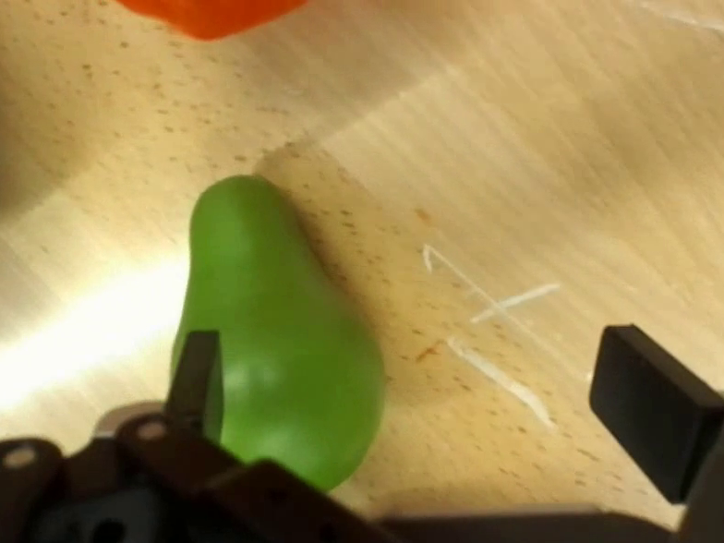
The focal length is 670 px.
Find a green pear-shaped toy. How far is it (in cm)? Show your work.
Pixel: (302, 358)
Opposite edges: (191, 221), (349, 474)
Apparent size = √((349 − 191)² + (474 − 221)²) = 298 px
Physical size ≈ 9.1 cm
Depth = focal length × physical size ÷ apparent size = 670 × 9.1 ÷ 298 = 20.5 cm
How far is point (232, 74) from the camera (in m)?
0.208
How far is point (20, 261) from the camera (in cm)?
27.9
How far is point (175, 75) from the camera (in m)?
0.217
